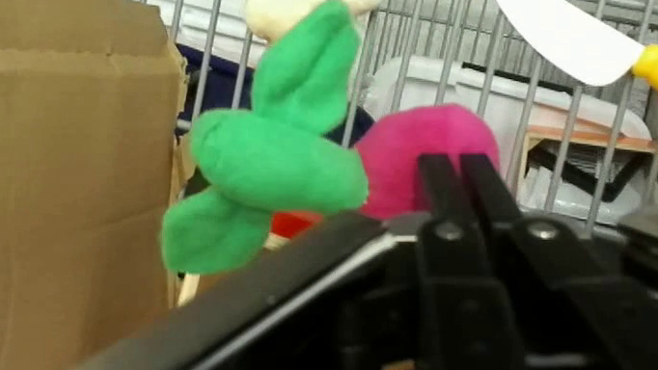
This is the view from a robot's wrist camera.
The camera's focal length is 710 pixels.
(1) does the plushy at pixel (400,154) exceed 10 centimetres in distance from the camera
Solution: yes
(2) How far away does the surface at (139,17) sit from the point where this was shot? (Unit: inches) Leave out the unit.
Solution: 13.2
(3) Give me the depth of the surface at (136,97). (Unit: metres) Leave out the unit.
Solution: 0.332
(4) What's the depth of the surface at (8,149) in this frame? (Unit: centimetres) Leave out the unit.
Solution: 26.5
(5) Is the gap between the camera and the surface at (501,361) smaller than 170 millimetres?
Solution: yes
